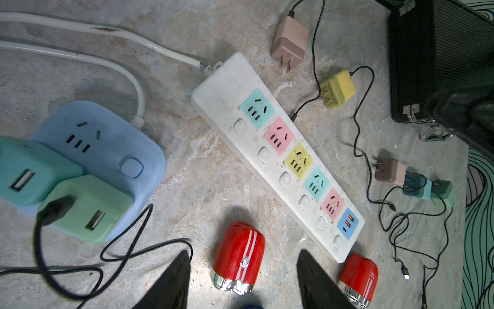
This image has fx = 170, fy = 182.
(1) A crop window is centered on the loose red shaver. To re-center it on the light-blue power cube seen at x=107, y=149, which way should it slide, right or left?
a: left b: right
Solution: a
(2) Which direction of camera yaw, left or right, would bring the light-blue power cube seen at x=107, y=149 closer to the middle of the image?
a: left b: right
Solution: a
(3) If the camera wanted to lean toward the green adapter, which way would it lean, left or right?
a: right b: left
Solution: b
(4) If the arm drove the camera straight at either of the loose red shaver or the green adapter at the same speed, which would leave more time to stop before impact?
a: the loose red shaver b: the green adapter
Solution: a
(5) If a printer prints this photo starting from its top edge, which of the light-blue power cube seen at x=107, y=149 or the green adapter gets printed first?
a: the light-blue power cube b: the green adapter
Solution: a
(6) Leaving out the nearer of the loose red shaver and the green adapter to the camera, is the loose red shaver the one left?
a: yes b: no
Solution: a
